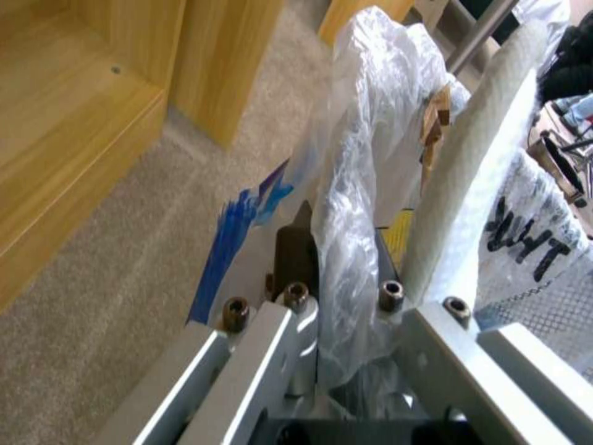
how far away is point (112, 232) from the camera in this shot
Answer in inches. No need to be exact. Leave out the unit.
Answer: 19
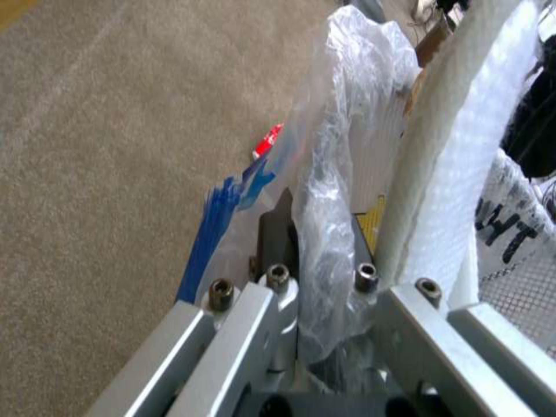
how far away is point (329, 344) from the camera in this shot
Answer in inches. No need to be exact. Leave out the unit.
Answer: 4
